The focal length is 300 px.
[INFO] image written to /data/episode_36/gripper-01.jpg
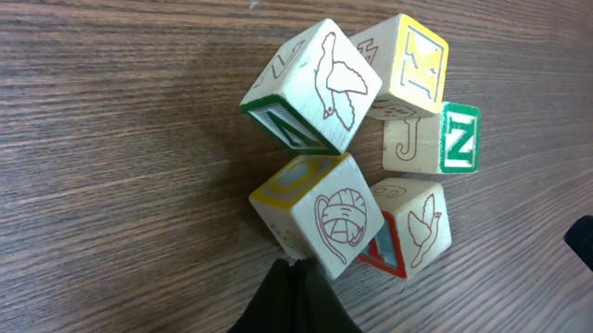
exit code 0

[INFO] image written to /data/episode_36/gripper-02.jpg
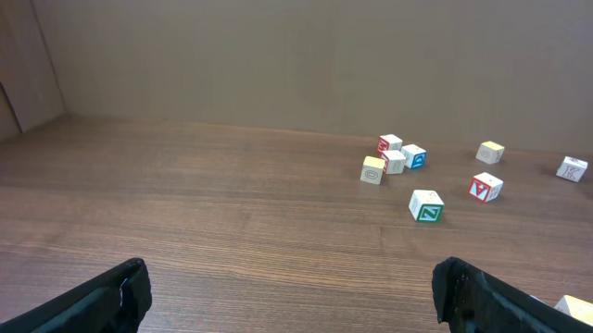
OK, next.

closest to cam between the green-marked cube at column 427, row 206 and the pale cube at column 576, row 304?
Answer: the pale cube
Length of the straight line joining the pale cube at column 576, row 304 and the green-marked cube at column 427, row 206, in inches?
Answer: 6.2 in
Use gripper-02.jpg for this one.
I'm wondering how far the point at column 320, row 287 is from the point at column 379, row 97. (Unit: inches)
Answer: 16.1 in
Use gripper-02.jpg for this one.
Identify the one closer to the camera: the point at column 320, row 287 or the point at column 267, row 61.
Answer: the point at column 320, row 287
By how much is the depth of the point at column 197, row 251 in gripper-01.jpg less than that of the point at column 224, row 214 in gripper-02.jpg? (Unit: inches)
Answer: 11.0 in
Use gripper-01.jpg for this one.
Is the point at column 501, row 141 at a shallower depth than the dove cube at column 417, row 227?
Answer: nope
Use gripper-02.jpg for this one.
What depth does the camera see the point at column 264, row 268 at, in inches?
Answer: 12.2 in
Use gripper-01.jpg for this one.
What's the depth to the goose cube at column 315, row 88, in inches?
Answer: 3.4 in
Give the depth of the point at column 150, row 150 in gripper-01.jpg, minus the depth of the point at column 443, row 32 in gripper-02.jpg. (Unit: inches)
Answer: -16.8 in
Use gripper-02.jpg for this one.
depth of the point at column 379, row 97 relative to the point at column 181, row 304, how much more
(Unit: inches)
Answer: 12.5 in
